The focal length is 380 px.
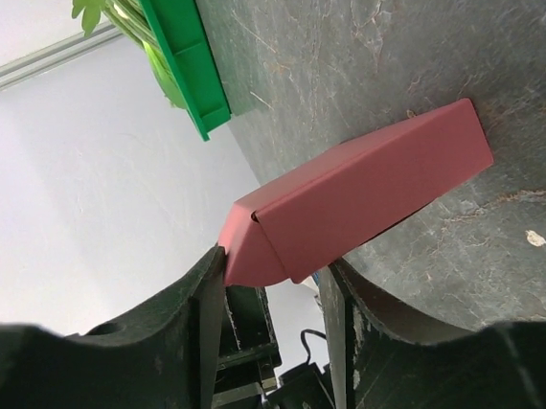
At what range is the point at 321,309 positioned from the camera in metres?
0.814

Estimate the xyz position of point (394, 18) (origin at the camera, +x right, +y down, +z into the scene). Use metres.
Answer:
(0.045, -0.069, 0.138)

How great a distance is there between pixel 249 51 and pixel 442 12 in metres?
0.248

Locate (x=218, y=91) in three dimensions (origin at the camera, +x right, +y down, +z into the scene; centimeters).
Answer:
(-8.2, -17.2, 57.5)

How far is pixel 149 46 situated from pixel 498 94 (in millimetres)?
496

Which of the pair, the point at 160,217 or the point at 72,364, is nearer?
the point at 72,364

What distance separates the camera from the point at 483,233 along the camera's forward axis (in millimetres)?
150

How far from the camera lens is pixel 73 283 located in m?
0.766

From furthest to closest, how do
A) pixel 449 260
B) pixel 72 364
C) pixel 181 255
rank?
pixel 181 255 → pixel 449 260 → pixel 72 364

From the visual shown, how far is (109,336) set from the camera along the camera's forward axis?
0.066 m

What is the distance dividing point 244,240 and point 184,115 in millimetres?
743

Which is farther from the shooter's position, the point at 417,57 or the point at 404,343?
the point at 417,57

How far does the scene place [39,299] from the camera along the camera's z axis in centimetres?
75.7

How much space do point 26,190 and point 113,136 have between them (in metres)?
0.206

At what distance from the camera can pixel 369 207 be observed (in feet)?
0.411

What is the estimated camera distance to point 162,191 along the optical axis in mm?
798

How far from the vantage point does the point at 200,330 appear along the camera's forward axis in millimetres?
91

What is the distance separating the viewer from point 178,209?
799mm

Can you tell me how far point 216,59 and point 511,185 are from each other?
0.463 metres

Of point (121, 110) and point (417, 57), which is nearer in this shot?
point (417, 57)

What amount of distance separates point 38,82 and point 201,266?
0.857 meters

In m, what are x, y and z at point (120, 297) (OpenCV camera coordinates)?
(-0.317, 0.193, 0.774)

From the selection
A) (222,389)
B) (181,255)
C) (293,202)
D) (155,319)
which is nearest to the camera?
(155,319)
